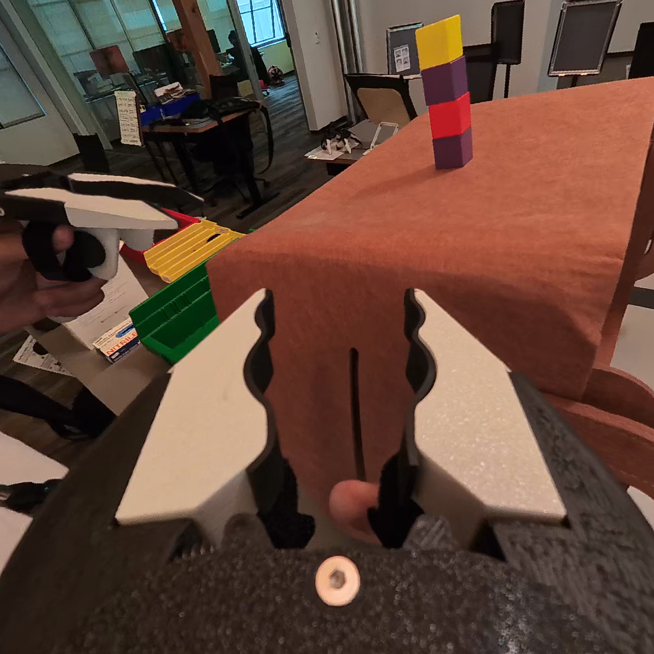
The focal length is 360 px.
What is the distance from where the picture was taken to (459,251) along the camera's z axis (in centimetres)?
17.8

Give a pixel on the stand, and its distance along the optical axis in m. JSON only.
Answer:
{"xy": [426, 249], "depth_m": 0.188}

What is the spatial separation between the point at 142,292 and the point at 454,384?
53.65 inches

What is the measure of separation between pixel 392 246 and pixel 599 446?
138 millimetres

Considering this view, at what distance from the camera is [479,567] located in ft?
0.162

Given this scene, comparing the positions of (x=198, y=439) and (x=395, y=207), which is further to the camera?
(x=395, y=207)

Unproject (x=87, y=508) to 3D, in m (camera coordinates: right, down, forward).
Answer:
(-0.041, 0.031, 0.064)

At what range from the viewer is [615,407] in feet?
0.527

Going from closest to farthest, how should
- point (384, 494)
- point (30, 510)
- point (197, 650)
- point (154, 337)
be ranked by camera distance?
point (197, 650)
point (384, 494)
point (30, 510)
point (154, 337)

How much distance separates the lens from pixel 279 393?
0.899ft

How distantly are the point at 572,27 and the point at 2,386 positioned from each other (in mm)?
2864

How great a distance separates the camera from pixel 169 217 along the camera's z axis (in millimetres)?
258

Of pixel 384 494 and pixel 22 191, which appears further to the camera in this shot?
pixel 22 191

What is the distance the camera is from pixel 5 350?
2.768 metres

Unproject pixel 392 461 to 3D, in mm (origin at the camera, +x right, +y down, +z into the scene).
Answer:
(46, 90, 240)

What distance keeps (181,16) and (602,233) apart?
16.645 feet

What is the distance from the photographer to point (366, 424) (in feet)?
0.791

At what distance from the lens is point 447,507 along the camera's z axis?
6.6 centimetres
